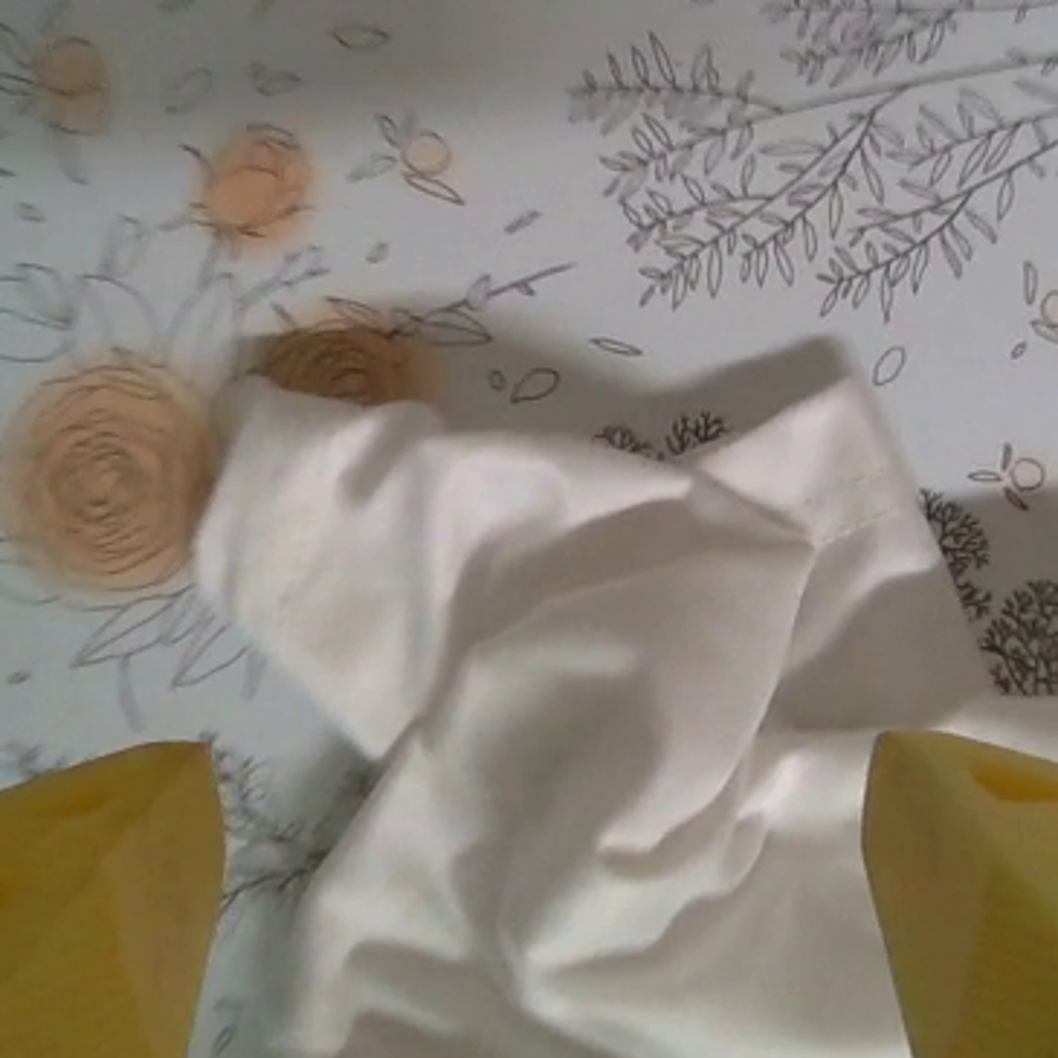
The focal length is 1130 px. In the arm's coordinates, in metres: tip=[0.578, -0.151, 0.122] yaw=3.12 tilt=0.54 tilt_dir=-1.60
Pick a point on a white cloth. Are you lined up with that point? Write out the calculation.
White cloth: at (618, 673)
Going straight down, the gripper lands at: (539, 647)
Offset right in the picture ≈ 0.012 m
Offset up in the picture ≈ -0.004 m
Picture right, in the arm's axes = (cos(yaw), sin(yaw)) = (cos(3.12), sin(3.12)) = (-1.000, 0.022)
Picture up, in the arm's axes = (-sin(yaw), cos(yaw)) = (-0.022, -1.000)
Move = offset right × picture right + offset up × picture up = 0.012 × (-1.000, 0.022) + (-0.004) × (-0.022, -1.000) = (-0.012, 0.004) m
New position = tip + move = (0.578, -0.151) + (-0.012, 0.004) = (0.566, -0.147) m
Length of the move = √((-0.012)² + 0.004²) = 0.013 m
Lined up (within 0.02 m)? 0.013 < 0.02, so yes
